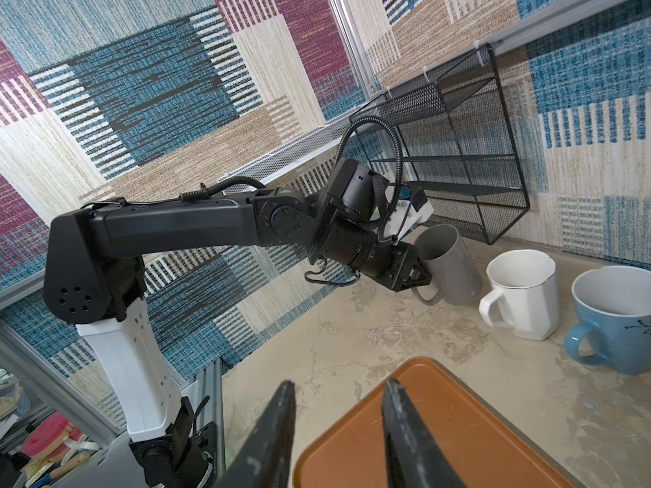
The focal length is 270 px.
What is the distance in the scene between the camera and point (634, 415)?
0.29 metres

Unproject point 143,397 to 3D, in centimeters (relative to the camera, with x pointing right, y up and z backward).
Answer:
(-25.1, -20.0, -39.6)

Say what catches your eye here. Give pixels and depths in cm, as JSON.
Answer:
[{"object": "upright grey mug", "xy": [450, 261], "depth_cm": 41.7}]

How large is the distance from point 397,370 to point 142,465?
0.40 m

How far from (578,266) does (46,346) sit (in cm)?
111.2

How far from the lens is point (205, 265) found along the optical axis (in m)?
0.74

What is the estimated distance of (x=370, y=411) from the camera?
0.44m

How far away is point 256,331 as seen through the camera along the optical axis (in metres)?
0.83

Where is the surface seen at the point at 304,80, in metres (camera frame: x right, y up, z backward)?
(-0.055, 0.411, -0.737)

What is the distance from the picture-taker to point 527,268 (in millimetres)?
410

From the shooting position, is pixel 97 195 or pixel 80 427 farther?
pixel 80 427

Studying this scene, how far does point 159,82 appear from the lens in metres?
0.63

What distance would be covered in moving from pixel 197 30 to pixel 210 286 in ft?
1.89

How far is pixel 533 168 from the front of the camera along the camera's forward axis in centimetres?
51.2

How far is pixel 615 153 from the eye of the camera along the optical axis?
39.4cm

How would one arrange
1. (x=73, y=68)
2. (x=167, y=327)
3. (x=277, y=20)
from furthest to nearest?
(x=167, y=327)
(x=277, y=20)
(x=73, y=68)

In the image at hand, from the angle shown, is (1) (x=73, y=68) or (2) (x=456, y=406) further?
(1) (x=73, y=68)

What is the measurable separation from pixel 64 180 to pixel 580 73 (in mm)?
962
